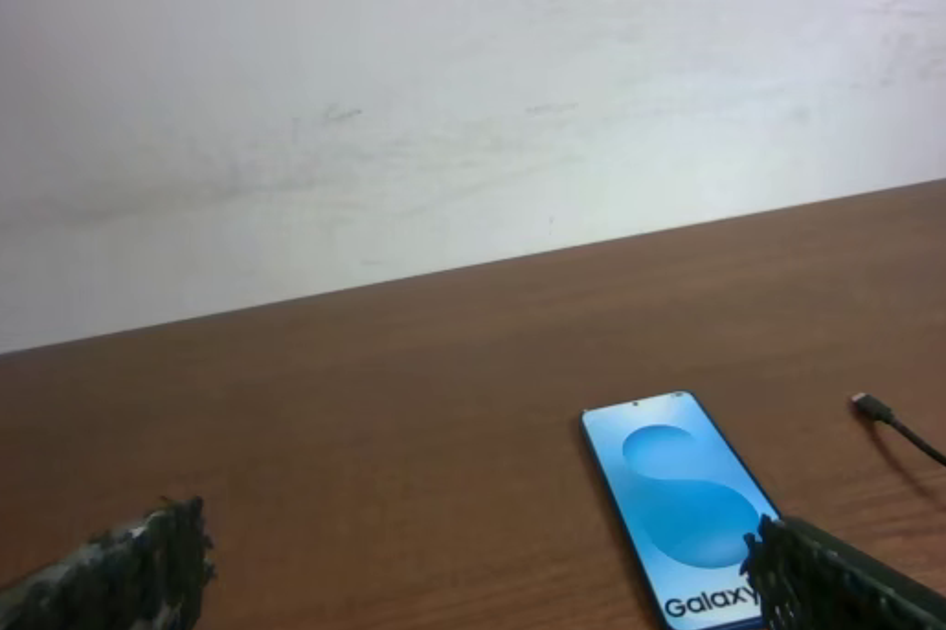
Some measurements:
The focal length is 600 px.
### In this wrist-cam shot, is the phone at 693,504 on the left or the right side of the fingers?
right

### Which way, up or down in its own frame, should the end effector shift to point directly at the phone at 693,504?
down

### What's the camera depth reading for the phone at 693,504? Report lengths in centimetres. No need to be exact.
31

